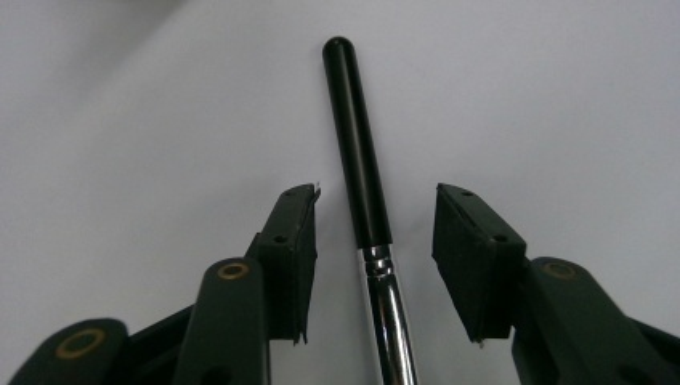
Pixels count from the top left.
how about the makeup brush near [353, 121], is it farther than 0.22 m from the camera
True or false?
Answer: false
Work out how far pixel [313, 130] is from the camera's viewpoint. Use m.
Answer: 0.124 m
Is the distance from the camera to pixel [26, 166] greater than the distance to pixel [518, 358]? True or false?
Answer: true
